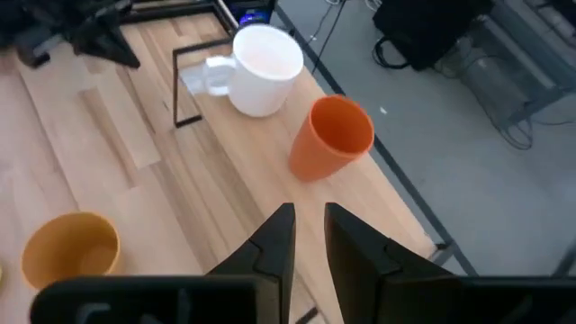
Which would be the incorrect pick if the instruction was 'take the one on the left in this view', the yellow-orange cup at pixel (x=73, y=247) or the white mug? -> the white mug
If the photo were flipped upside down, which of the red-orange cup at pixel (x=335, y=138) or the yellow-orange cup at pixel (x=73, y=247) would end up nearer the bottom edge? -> the red-orange cup
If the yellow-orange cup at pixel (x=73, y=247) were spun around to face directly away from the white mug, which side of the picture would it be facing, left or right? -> left
